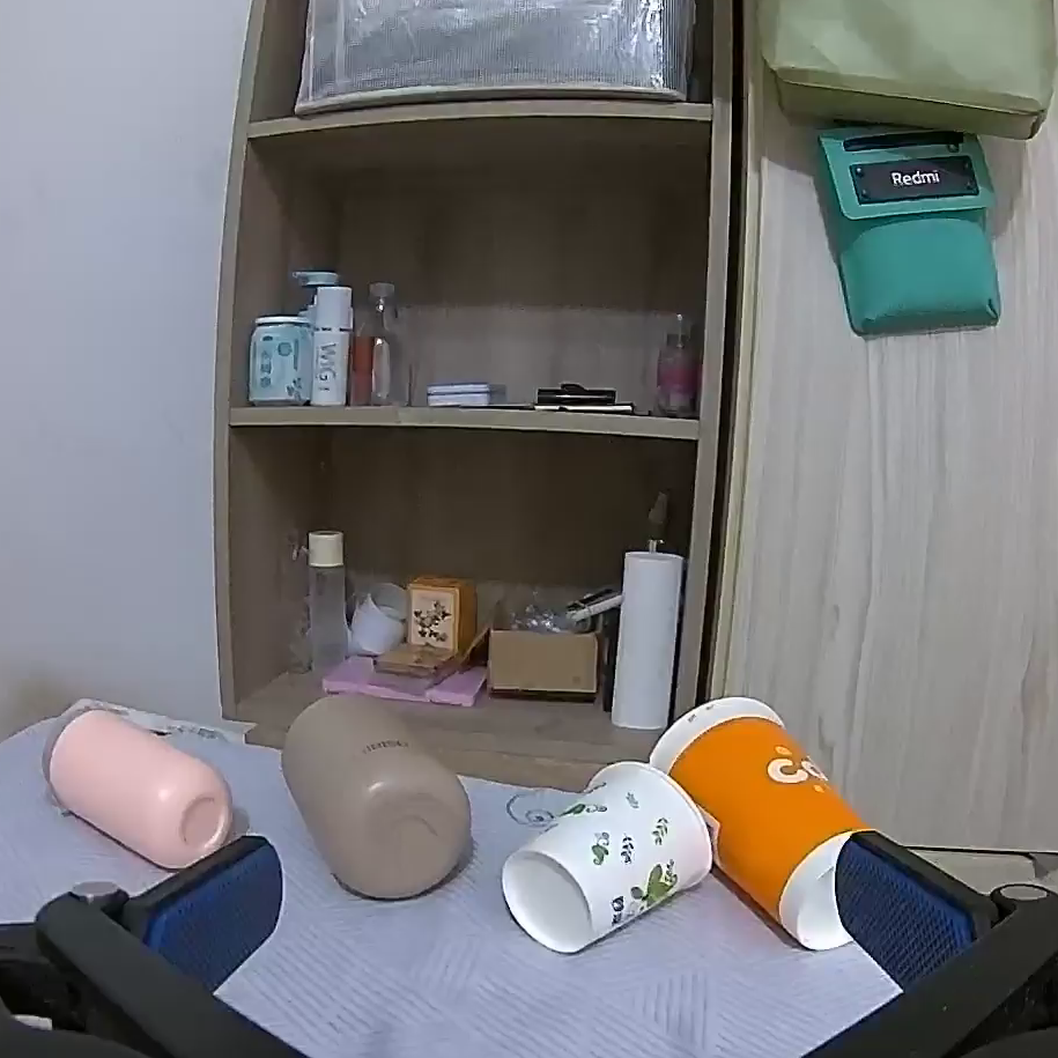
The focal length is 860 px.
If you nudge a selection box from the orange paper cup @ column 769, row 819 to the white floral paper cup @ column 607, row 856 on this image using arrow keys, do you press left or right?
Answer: Left.
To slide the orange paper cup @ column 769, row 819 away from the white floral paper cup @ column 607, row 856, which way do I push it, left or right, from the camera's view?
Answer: Right.
